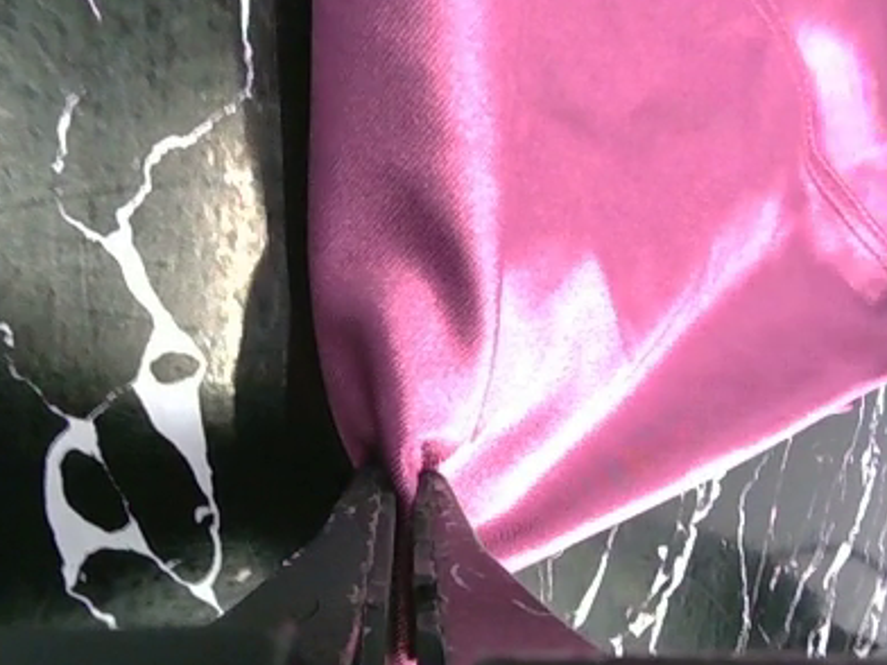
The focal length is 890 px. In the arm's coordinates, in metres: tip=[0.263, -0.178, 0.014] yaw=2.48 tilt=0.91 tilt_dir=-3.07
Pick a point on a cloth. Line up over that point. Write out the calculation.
Cloth: at (632, 64)
Going straight down, the gripper lands at: (380, 477)
Offset right in the picture: about 0.056 m
Offset up in the picture: about 0.070 m
Picture right, in the arm's axes = (cos(yaw), sin(yaw)) = (cos(2.48), sin(2.48)) = (-0.789, 0.614)
Picture up, in the arm's axes = (-sin(yaw), cos(yaw)) = (-0.614, -0.789)
Move = offset right * picture right + offset up * picture up = 0.056 * (-0.789, 0.614) + 0.070 * (-0.614, -0.789) = (-0.087, -0.021) m
Target = tip + move = (0.263, -0.178) + (-0.087, -0.021) = (0.176, -0.199) m
Length of the move = sqrt((-0.087)^2 + (-0.021)^2) = 0.089 m
Lined up before moving (within 0.02 m)? 0.089 >= 0.02, so no
